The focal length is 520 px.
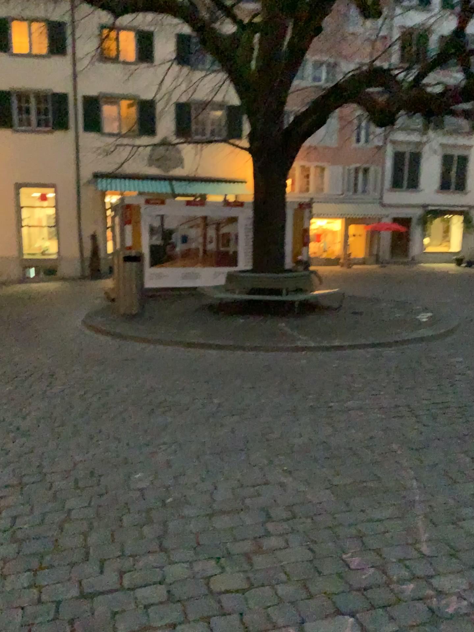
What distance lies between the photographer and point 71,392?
4.82 meters

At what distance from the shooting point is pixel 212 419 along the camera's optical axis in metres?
4.22

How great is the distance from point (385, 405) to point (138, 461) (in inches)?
89.6

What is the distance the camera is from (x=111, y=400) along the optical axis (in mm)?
4668

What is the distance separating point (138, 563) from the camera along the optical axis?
2318 mm

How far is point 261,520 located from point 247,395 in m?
2.24

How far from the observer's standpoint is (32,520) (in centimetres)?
267

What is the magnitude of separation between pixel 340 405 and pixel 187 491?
202cm

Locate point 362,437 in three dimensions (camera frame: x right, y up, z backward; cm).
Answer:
(93, -93, -383)

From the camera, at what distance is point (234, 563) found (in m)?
2.32

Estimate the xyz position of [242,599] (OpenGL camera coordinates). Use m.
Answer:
(0.02, -1.16, -2.09)

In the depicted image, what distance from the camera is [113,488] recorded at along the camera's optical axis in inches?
119

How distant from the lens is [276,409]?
448 centimetres

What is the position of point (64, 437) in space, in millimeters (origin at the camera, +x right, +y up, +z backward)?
(-1242, -925, -3793)

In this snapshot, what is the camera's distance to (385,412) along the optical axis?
4383mm

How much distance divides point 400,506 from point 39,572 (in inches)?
71.9

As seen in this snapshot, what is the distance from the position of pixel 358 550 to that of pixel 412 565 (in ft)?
0.79
